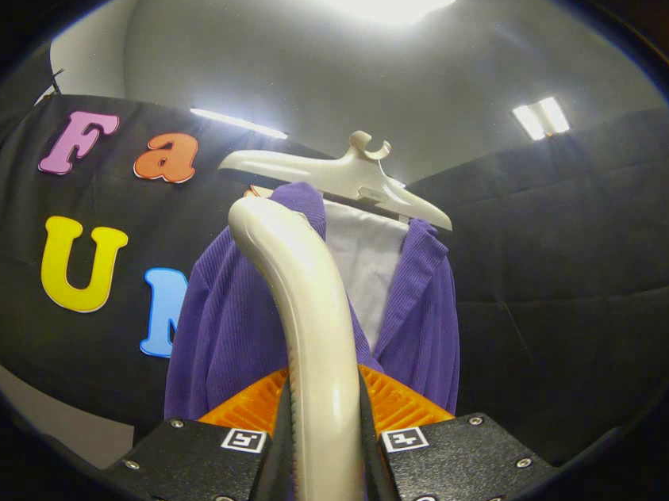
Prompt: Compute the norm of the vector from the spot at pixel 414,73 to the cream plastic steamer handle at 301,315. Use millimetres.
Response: ~2281 mm

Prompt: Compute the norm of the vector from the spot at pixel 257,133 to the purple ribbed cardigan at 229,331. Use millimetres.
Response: ~993 mm

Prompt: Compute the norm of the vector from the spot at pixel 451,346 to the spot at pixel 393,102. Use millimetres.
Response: ~2364 mm

